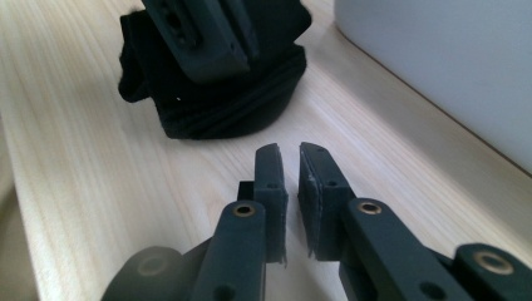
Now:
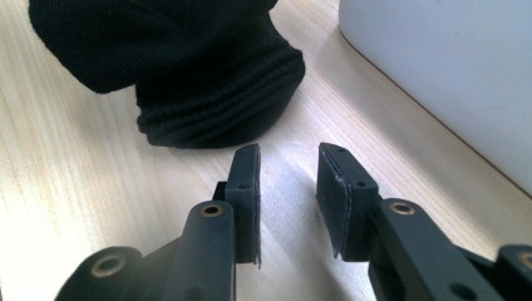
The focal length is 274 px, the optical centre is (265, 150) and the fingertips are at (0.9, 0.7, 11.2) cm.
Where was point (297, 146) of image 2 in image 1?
[298, 130]
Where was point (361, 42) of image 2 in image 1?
[356, 33]
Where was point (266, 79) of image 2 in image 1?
[273, 73]
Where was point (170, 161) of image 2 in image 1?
[183, 150]
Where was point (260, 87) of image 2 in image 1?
[267, 80]
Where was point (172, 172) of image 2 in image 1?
[186, 161]
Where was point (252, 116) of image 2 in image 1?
[262, 105]
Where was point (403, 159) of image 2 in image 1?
[398, 138]
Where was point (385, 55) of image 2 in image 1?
[379, 44]
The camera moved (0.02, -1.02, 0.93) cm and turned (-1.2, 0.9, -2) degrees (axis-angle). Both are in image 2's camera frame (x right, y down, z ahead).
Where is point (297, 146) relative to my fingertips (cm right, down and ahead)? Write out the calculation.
Match in image 1: (298, 130)
Lens distortion: small
Without the rotation = (298, 130) rotated by (1.2, -0.9, 2) degrees = (294, 125)
Parallax in y = 125 − 146 = -21 px
Pixels from centre = 125 − 150 = -25 px
Depth = (focal length × move down − pixels from centre × move ahead) / parallax = (274 × (-1.02) − (-25) × 0.93) / (-21) = (-279.48 − (-23.25)) / (-21) = -256.23 / (-21) = 12.2 cm
Right of the camera = (x − centre x) × depth / focal length = (297 − 265) × 12.2 / 274 = 1.4 cm
Down from the camera = (y − centre y) × depth / focal length = (146 − 150) × 12.2 / 274 = -0.2 cm
From the fingertips = (right, down, depth) − fingertips = (1.4, -0.2, 12.2) − (0.9, 0.7, 11.2) = (0.5, -0.9, 1.0) cm
Between the fingers? maybe
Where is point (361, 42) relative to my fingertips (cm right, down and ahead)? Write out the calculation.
Match in image 1: (356, 33)
Lens distortion: small
Without the rotation = (356, 33) rotated by (1.2, -0.9, 2) degrees = (356, 30)
Parallax in y = 30 − 42 = -12 px
Pixels from centre = 30 − 150 = -120 px
Depth = (focal length × move down − pixels from centre × move ahead) / parallax = (274 × (-1.02) − (-120) × 0.93) / (-12) = (-279.48 − (-111.6)) / (-12) = -167.88 / (-12) = 14.0 cm
Right of the camera = (x − centre x) × depth / focal length = (361 − 265) × 14.0 / 274 = 4.9 cm
Down from the camera = (y − centre y) × depth / focal length = (42 − 150) × 14.0 / 274 = -5.5 cm
From the fingertips = (right, down, depth) − fingertips = (4.9, -5.5, 14.0) − (0.9, 0.7, 11.2) = (4.0, -6.2, 2.8) cm
Between the fingers? no
